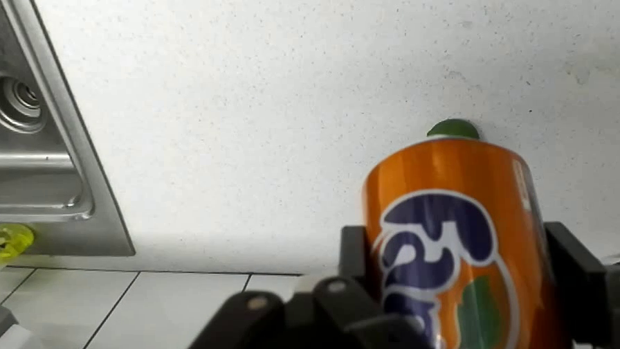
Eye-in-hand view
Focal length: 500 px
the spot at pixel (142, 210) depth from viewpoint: 32.7 inches
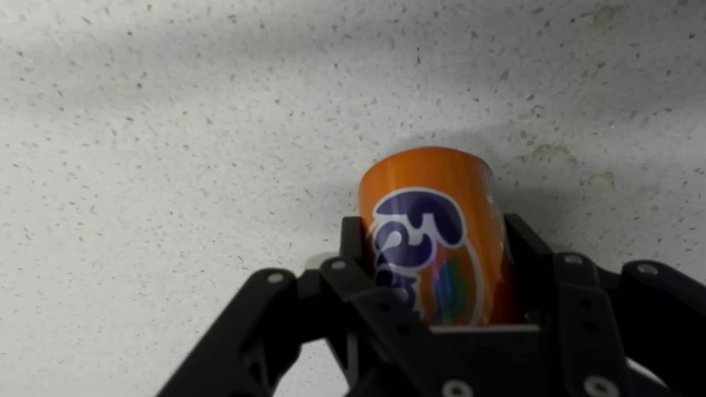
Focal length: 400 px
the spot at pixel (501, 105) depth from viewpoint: 7.0 inches
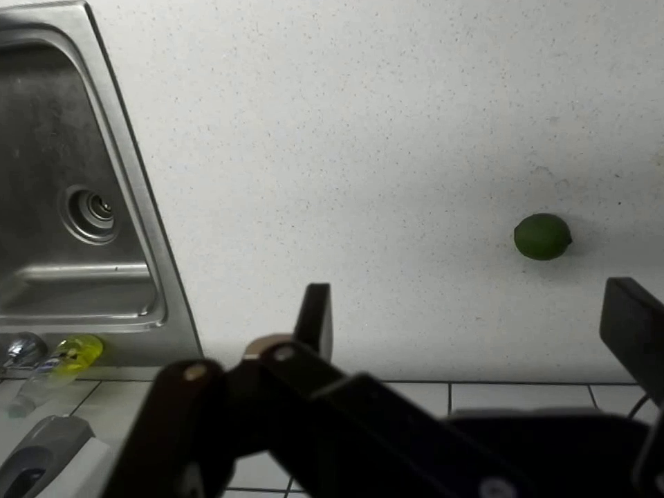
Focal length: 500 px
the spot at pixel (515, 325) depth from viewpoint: 27.7 inches
